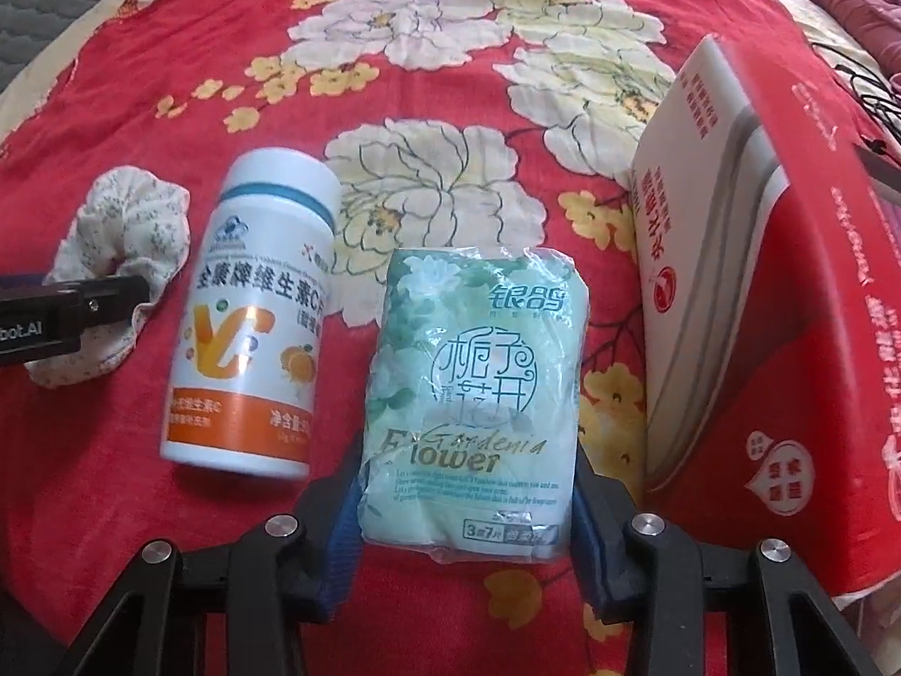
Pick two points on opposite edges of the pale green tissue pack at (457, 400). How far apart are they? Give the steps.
Real span: about 4.9 cm
Opposite edges: (367, 393), (577, 411)
Apparent span = sqrt((577 - 367)^2 + (411 - 393)^2) = 211 px
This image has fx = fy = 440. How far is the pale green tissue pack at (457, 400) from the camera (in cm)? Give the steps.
Distance from the camera = focal length * real span / apparent span = 440 * 4.9 / 211 = 10.2 cm
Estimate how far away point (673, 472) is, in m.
0.117
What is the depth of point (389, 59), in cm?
22.7
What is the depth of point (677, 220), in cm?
13.4
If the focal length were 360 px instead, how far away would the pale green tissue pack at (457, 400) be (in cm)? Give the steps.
Distance from the camera = focal length * real span / apparent span = 360 * 4.9 / 211 = 8.4 cm
